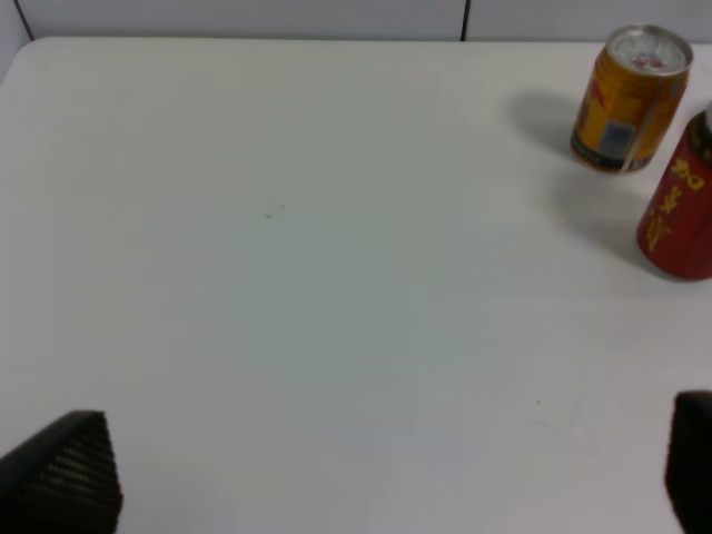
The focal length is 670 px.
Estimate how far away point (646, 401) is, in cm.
37.9
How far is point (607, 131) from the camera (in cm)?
47.8
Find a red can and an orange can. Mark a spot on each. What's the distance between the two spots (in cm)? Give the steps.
Red can: pixel (679, 211), depth ≈ 40.3 cm
Orange can: pixel (629, 100), depth ≈ 45.4 cm
Gap in the image plane ≈ 7.8 cm
Depth gap = 45.4 − 40.3 = 5.1 cm
Distance = √(gap in the image plane² + depth gap²) = √(7.8² + 5.1²) = 9.3 cm
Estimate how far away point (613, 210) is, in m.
0.478
